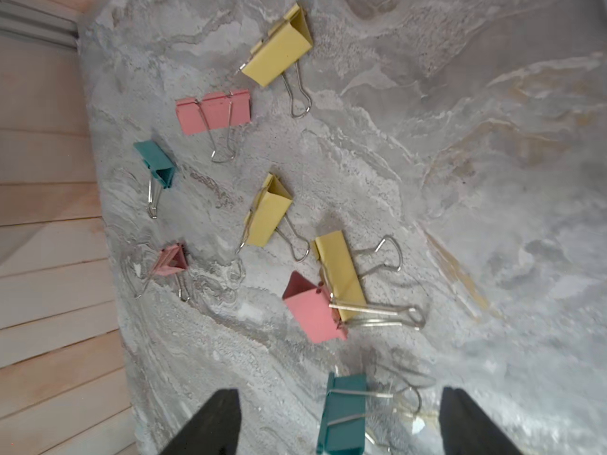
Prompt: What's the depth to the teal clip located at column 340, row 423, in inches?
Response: 6.9

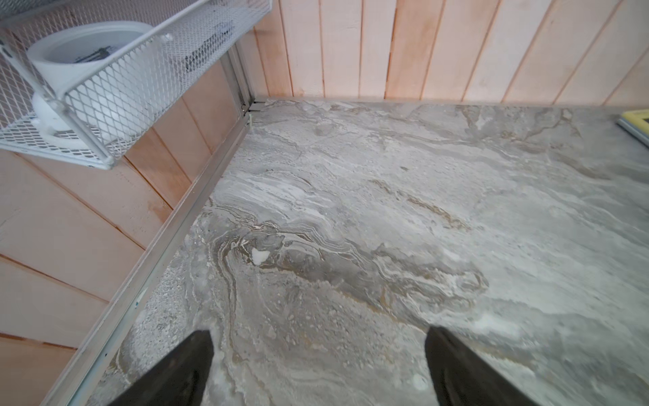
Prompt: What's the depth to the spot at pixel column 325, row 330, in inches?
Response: 7.9

